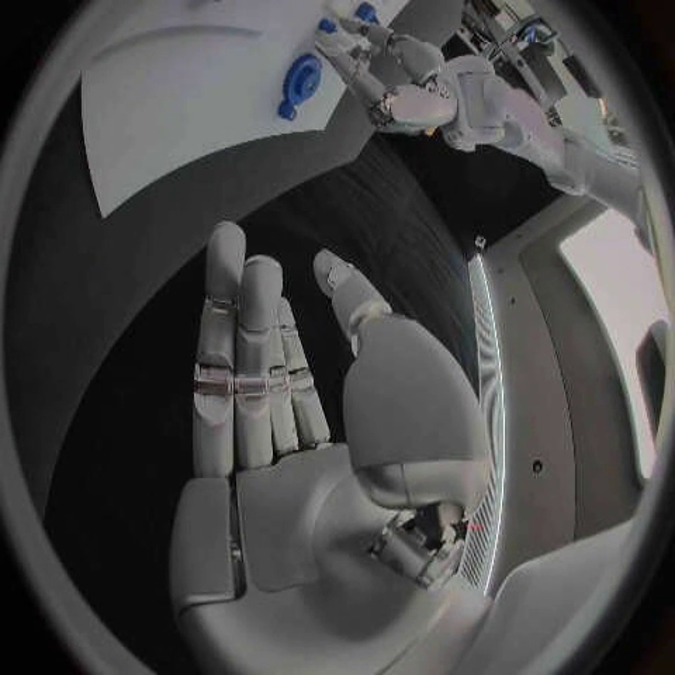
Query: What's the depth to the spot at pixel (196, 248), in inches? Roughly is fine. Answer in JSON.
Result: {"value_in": 10}
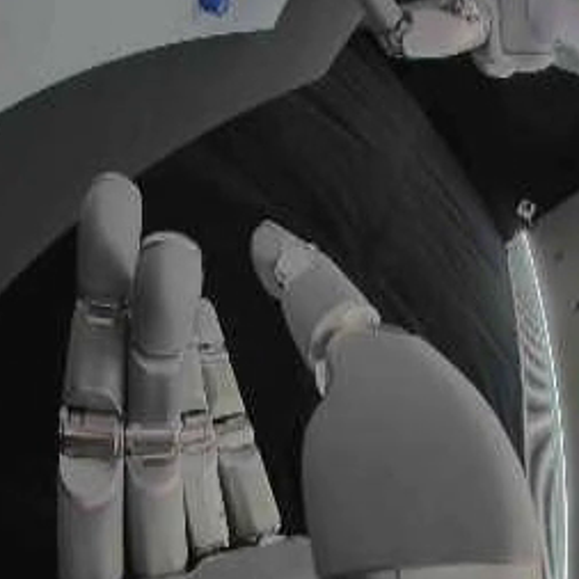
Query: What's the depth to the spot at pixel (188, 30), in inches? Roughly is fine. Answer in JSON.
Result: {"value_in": 10}
